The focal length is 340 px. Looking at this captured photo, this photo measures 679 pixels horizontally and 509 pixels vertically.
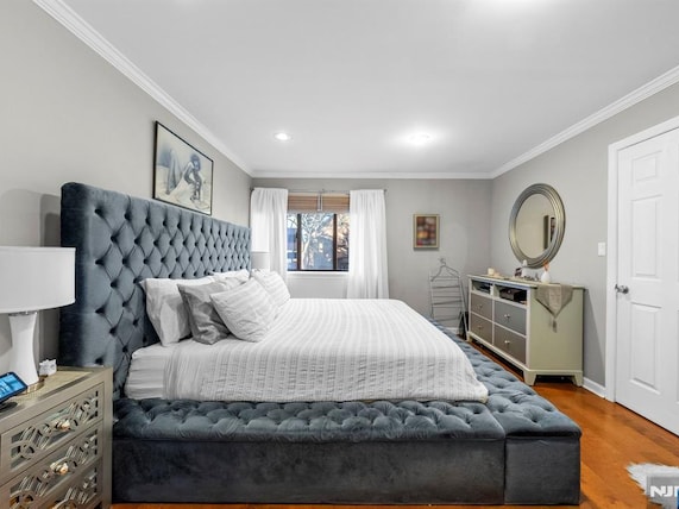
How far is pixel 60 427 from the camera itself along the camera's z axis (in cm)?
124

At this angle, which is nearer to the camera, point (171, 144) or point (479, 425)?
point (479, 425)

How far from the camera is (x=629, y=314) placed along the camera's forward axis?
2696 millimetres

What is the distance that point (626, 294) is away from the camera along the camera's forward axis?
273 cm

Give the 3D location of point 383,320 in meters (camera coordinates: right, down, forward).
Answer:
(0.35, 0.52, 2.66)

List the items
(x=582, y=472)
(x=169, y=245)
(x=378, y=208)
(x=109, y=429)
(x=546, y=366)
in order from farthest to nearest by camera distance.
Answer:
(x=378, y=208)
(x=546, y=366)
(x=169, y=245)
(x=582, y=472)
(x=109, y=429)

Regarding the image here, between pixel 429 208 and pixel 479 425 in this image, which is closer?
pixel 479 425

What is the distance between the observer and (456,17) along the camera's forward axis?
171 cm

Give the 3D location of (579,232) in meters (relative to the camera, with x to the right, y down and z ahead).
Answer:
(2.31, -0.21, 3.25)

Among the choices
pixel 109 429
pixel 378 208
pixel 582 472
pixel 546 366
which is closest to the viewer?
pixel 109 429

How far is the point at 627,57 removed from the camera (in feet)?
6.82

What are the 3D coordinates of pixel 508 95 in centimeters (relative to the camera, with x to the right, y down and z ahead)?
(128, -121, 257)

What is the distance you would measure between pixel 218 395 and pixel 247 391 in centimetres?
16

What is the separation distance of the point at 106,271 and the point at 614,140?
3802 millimetres

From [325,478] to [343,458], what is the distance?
13 cm

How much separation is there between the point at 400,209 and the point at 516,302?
85.7 inches

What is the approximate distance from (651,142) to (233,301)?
10.4 ft

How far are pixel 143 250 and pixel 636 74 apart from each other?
3415 millimetres

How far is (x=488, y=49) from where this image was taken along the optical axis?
199cm

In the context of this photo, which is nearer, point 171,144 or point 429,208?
point 171,144

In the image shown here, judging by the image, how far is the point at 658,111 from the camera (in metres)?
2.43

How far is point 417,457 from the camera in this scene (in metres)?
1.61

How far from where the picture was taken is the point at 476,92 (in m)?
2.52
